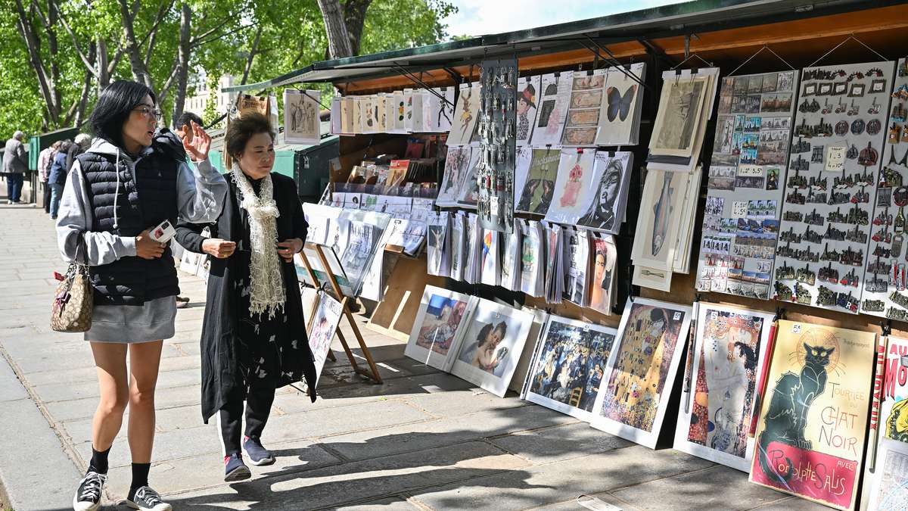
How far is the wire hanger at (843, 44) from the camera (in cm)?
412.5
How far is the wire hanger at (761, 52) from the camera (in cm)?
451.2
